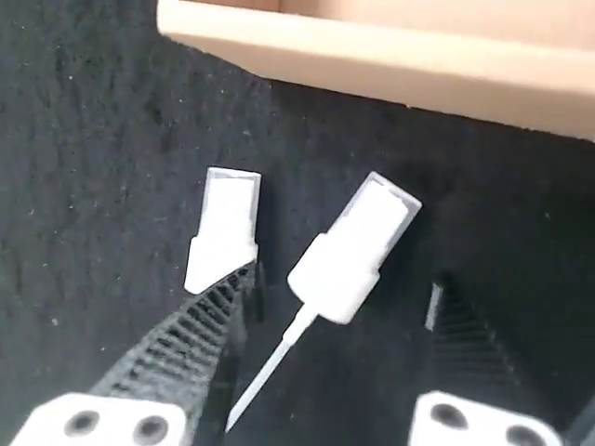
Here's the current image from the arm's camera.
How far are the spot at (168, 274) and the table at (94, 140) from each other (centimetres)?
6.7 centimetres
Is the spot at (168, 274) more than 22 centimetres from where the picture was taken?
no
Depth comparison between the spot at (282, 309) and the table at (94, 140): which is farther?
the table at (94, 140)
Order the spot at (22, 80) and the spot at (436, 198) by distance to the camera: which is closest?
the spot at (436, 198)
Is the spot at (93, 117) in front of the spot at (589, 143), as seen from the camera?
no
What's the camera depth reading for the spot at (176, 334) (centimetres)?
10.3 centimetres
